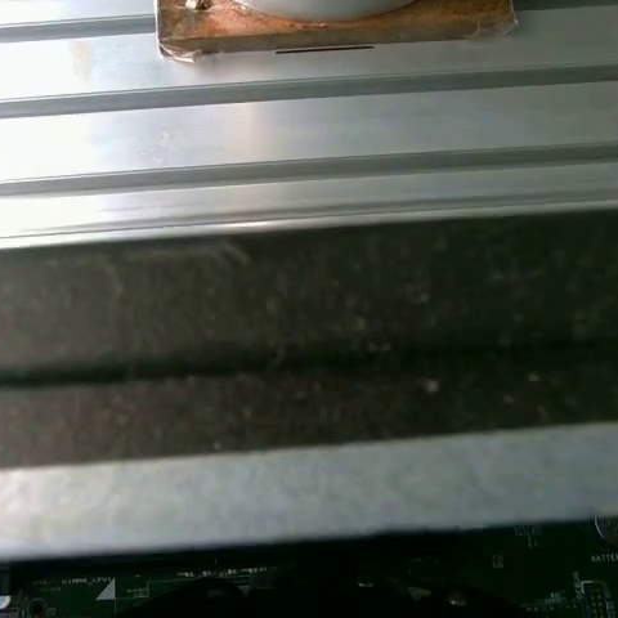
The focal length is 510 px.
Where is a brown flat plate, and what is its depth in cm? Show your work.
Pixel: (218, 32)
Edge pixels: (159, 28), (509, 28)
Size in the image = 509 - 159 = 350 px
Real size ≈ 15.3 cm
Distance = focal length · real size / size in the image = 510 · 15.3 / 350 = 22.3 cm
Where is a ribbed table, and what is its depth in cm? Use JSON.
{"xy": [258, 129], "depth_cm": 21.5}
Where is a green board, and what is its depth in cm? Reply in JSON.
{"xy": [565, 592], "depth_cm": 16.2}
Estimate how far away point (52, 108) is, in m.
0.22
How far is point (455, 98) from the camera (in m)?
0.22
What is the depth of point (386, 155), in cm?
21.2
